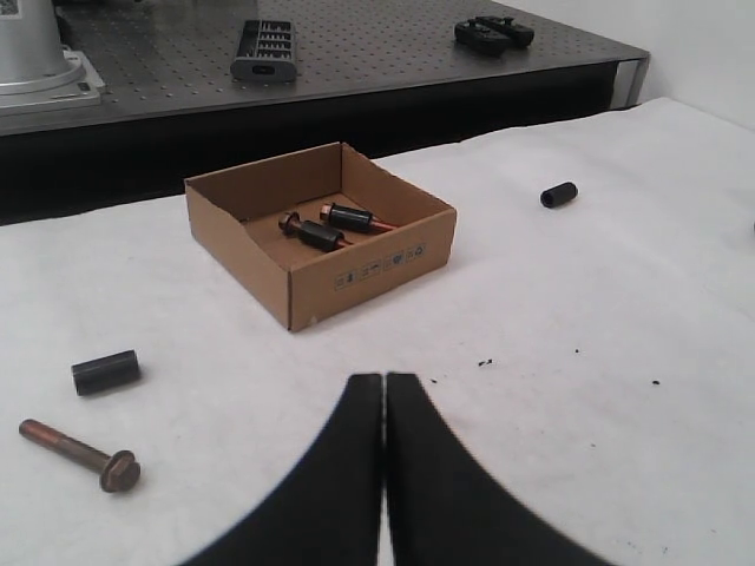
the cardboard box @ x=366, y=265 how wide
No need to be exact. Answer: 18 cm
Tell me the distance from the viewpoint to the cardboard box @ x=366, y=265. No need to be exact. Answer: 40 cm
